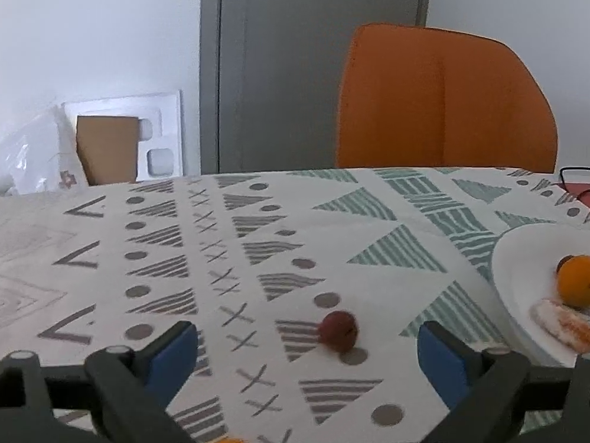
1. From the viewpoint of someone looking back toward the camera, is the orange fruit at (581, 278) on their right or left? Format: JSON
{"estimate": "left"}
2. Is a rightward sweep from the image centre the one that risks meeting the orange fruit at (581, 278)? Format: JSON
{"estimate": "yes"}
